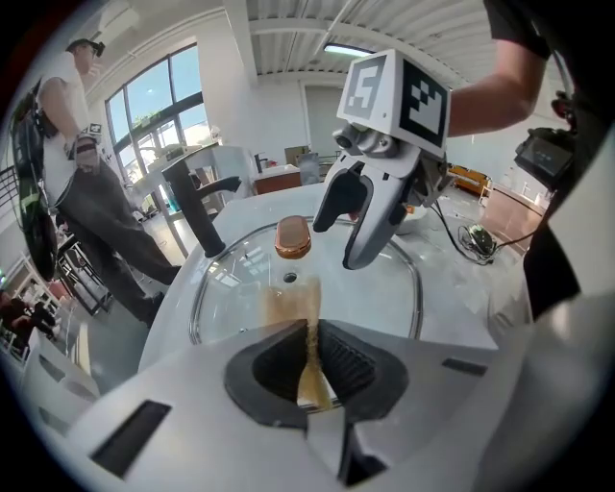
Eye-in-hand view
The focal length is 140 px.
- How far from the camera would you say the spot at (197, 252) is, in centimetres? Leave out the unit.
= 26.4
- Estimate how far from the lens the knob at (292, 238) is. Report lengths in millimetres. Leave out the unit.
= 139
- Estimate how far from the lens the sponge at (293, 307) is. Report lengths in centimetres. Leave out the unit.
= 11.2
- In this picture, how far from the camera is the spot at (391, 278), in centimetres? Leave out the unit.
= 17.3
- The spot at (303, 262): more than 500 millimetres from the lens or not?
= Nope
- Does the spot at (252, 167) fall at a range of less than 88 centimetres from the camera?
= Nope
